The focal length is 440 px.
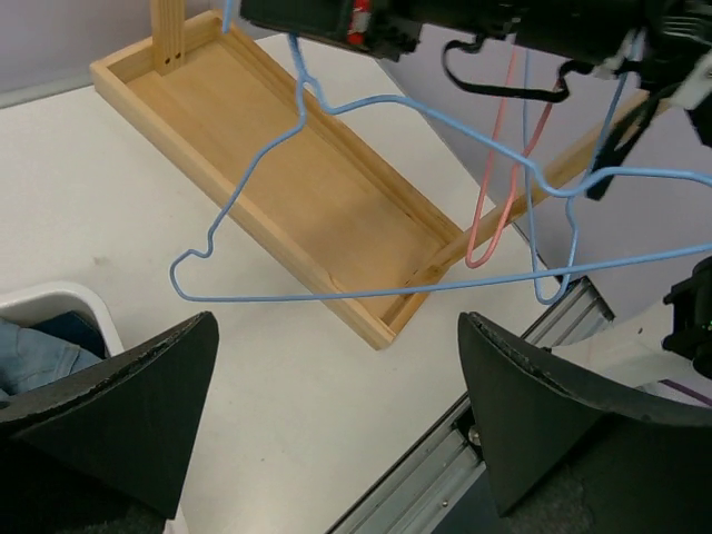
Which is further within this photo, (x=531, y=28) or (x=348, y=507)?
(x=348, y=507)

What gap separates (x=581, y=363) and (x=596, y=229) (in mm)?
379

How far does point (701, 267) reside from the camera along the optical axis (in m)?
0.373

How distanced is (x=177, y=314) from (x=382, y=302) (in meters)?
0.289

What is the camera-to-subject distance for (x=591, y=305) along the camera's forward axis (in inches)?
32.00

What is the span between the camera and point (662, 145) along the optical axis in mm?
630

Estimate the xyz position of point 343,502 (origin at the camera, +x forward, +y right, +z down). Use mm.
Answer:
(547, -13, 290)

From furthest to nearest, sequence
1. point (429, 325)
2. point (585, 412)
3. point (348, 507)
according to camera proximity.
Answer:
point (429, 325) → point (348, 507) → point (585, 412)

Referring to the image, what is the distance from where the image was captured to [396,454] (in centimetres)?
59.3

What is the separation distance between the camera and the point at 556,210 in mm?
806

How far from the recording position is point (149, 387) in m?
0.100

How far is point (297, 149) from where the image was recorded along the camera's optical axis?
0.719 metres

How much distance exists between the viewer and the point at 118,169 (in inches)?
24.09

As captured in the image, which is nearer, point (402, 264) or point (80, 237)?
point (80, 237)

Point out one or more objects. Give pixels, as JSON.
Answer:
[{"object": "pink-red wire hanger", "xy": [512, 195]}]

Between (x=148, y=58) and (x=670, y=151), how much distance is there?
78.6 cm

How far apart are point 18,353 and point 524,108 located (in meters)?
0.765

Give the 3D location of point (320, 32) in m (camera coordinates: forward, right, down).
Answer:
(0.239, -0.018, -0.132)
